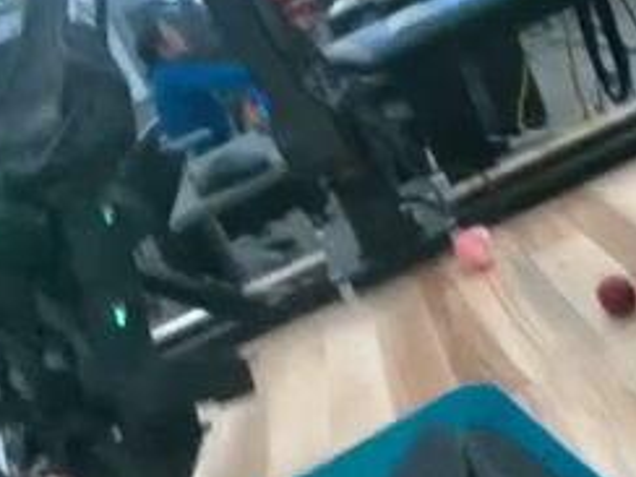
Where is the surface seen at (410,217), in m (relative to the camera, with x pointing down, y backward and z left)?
(-0.017, -0.742, -0.083)

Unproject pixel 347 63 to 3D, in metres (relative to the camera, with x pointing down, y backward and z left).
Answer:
(-0.228, -1.138, -0.042)

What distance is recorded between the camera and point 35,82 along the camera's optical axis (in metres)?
0.486

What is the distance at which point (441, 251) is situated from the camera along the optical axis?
73.7cm

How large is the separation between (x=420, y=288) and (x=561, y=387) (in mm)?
241

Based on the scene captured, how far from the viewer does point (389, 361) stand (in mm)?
588

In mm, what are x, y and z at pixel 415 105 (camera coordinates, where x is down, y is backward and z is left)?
(-174, -1136, -132)

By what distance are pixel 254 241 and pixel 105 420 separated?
2.281ft

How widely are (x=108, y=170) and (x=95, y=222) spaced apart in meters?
0.033

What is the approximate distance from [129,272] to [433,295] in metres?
0.272

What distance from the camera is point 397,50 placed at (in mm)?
1115

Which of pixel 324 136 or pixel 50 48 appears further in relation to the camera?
pixel 324 136

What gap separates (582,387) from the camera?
442mm

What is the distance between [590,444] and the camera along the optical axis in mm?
393

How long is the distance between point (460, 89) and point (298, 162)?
49.3 cm

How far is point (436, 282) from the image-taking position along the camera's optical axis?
0.681 meters

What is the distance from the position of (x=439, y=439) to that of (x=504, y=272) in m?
0.551

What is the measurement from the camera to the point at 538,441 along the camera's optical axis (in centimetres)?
31.7

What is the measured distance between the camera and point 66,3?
0.500 meters
